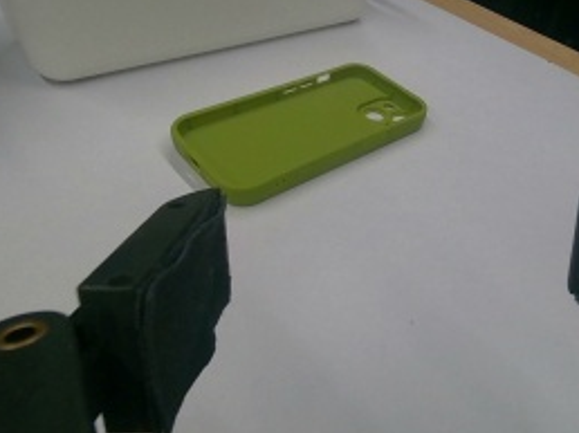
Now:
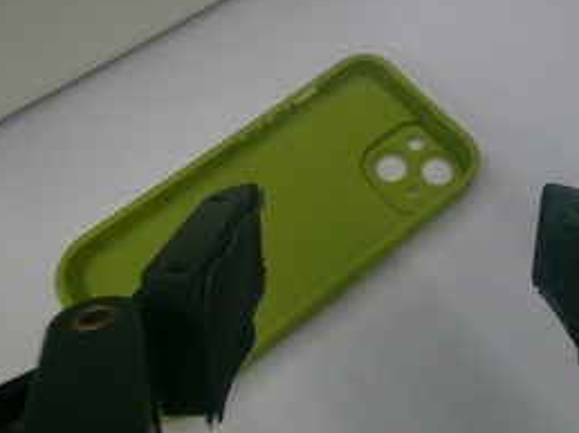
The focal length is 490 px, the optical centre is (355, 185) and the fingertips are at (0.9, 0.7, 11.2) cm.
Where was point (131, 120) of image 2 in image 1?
[207, 81]
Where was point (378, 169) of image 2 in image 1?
[366, 115]
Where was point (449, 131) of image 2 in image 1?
[410, 99]
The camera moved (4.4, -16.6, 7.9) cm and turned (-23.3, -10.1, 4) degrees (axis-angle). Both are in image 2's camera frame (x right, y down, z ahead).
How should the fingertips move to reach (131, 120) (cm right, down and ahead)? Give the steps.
Same point in image 1: (207, 81)
Lens distortion: small
With the camera's turn undone = (207, 81) rotated by (23.3, 10.1, -4) degrees = (264, -141)
Parallax in y = -141 − 120 = -261 px
Pixels from centre = -141 − 185 = -326 px
Depth = (focal length × move down − pixels from centre × move ahead) / parallax = (490 × (-16.6) − (-326) × 7.9) / (-261) = (-8134 − (-2575.4)) / (-261) = -5558.6 / (-261) = 21.3 cm
Right of the camera = (x − centre x) × depth / focal length = (131 − 355) × 21.3 / 490 = -9.7 cm
Down from the camera = (y − centre y) × depth / focal length = (120 − 185) × 21.3 / 490 = -2.8 cm
From the fingertips = (right, down, depth) − fingertips = (-9.7, -2.8, 21.3) − (0.9, 0.7, 11.2) = (-10.6, -3.5, 10.1) cm
Is that point where the fingertips would close? no
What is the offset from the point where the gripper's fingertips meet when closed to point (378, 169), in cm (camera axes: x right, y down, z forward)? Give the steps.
Same point in image 1: (366, 115)
Lens distortion: small
With the camera's turn undone = (366, 115) rotated by (23.3, 10.1, -4) degrees = (450, -123)
Parallax in y = -123 − 169 = -292 px
Pixels from centre = -123 − 185 = -308 px
Depth = (focal length × move down − pixels from centre × move ahead) / parallax = (490 × (-16.6) − (-308) × 7.9) / (-292) = (-8134 − (-2433.2)) / (-292) = -5700.8 / (-292) = 19.5 cm
Right of the camera = (x − centre x) × depth / focal length = (378 − 355) × 19.5 / 490 = 0.9 cm
Down from the camera = (y − centre y) × depth / focal length = (169 − 185) × 19.5 / 490 = -0.6 cm
From the fingertips = (right, down, depth) − fingertips = (0.9, -0.6, 19.5) − (0.9, 0.7, 11.2) = (0.0, -1.3, 8.3) cm
Is that point where the fingertips would close? no
